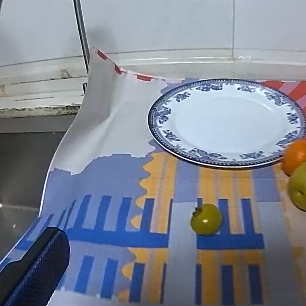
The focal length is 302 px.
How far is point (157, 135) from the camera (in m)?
0.376
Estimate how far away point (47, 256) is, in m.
0.086
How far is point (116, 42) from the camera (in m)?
0.488
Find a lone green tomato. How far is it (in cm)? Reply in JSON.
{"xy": [205, 219], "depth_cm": 26.0}
